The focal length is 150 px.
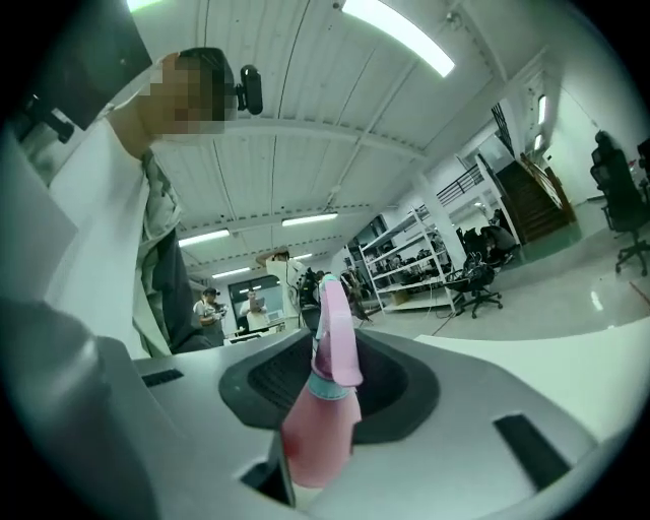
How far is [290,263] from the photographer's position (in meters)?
1.665

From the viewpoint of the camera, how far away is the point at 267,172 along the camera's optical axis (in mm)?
1943

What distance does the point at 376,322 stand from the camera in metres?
3.441

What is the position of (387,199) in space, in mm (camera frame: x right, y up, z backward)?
(1446, 1398, -3523)

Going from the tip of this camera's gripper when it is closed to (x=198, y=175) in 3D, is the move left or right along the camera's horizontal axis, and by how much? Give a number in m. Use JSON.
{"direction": "left", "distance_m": 1.664}

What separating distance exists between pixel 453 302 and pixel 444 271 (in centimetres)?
57.9

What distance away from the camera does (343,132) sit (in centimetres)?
159.2

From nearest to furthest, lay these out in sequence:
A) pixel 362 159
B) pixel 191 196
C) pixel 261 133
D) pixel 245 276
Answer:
pixel 261 133, pixel 191 196, pixel 362 159, pixel 245 276

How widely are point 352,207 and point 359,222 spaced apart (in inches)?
35.25

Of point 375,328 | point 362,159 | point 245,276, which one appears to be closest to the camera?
point 362,159

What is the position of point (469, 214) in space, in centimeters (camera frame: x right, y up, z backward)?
(375.3, 110.7, -316.8)

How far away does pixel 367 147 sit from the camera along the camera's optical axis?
6.640 feet

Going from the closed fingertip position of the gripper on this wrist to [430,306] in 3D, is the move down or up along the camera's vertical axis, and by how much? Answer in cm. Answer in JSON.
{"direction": "down", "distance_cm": 88.1}

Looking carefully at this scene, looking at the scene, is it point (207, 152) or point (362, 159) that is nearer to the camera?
point (207, 152)

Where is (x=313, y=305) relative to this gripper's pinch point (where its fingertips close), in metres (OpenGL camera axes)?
(-0.162, -0.488, -1.545)

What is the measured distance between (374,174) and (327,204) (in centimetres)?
115.1

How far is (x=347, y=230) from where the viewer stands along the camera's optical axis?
476.7cm

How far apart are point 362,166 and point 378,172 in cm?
47.3

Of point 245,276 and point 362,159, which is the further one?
point 245,276

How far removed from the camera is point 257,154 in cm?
161.5

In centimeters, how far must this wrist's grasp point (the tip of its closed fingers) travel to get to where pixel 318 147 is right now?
228.9

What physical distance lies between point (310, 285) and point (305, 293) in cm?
9.6

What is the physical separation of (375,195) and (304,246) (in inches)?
99.79

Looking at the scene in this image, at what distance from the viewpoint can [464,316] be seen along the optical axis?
1713mm

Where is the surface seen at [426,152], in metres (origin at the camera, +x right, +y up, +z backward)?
(1.846, 1.964, -2.302)

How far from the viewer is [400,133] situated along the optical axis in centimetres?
188.1

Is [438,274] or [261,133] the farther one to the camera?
[438,274]
